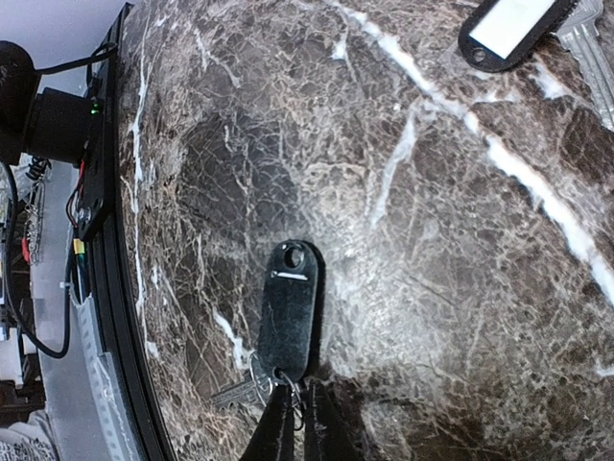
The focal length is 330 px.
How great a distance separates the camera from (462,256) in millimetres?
76

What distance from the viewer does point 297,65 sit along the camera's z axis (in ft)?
0.38

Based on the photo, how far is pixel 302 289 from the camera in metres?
0.10

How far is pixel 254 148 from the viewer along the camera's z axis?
0.13m

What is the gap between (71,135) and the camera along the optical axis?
0.22 meters

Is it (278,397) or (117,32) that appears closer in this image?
(278,397)

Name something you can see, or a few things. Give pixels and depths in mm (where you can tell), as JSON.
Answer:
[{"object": "silvery key", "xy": [234, 389], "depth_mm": 121}, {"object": "black key tag", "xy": [289, 306], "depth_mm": 105}, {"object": "white label", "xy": [518, 27], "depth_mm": 65}, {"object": "thin silvery keyring", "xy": [295, 390]}]

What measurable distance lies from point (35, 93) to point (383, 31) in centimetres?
24.1

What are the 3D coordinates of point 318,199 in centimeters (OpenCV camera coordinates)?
(0.7, -1.0, 10.5)

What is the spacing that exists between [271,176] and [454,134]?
0.215 ft

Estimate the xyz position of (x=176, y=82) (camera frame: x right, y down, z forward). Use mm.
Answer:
(-74, -91, 178)

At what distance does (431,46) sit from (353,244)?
6.6cm

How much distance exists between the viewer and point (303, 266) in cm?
10.3

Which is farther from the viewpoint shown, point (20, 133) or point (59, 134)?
point (59, 134)

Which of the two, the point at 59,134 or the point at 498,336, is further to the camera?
the point at 59,134

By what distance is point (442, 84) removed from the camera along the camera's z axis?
3.21 inches

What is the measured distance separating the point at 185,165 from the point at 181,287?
0.06 meters

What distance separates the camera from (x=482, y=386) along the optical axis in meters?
0.07
